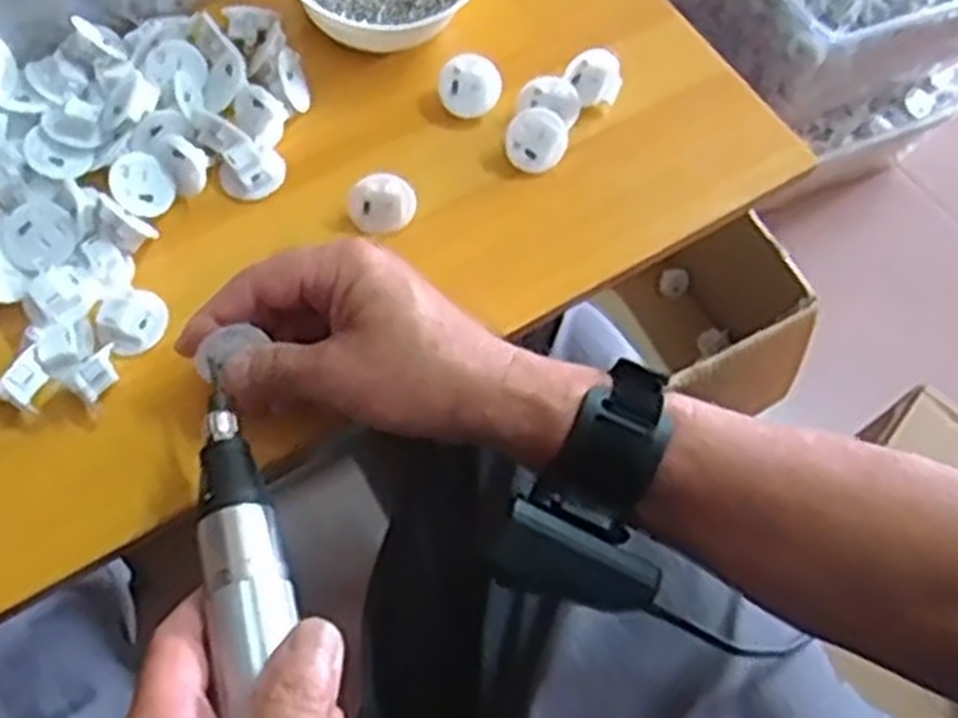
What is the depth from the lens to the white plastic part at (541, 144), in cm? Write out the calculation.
Edges: (537, 106), (537, 174)
Real span across the view ≈ 3.6 cm
Span in pixels = 174 - 106 = 68 px
Focal length ≈ 1020 px
Depth = focal length · real span / span in pixels = 1020 · 3.6 / 68 = 54.0 cm
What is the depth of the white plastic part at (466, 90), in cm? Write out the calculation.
Edges: (469, 53), (469, 120)
Real span across the view ≈ 3.7 cm
Span in pixels = 120 - 53 = 67 px
Depth = focal length · real span / span in pixels = 1020 · 3.7 / 67 = 56.3 cm
